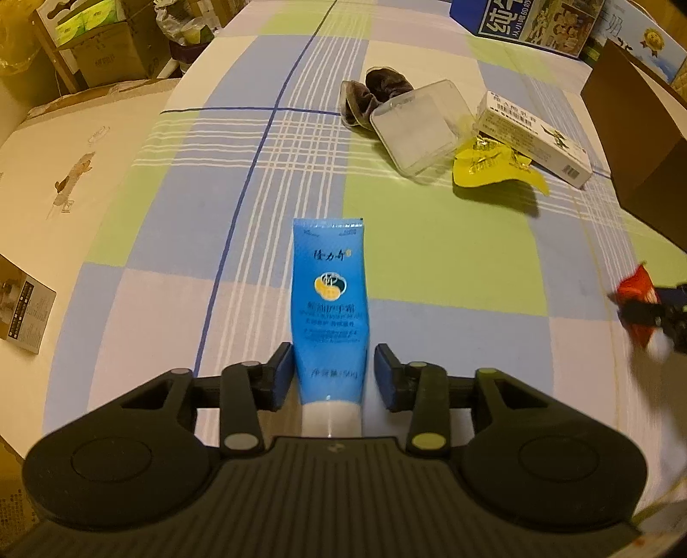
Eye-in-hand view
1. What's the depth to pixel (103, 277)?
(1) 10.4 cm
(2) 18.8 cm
2
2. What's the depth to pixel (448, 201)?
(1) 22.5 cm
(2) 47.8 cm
1
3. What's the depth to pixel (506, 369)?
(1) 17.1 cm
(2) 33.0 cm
1
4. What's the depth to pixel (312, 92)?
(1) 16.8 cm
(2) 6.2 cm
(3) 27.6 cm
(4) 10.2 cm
3
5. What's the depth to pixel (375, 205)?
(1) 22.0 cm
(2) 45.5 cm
1
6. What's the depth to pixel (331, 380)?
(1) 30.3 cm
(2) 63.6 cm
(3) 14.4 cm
3
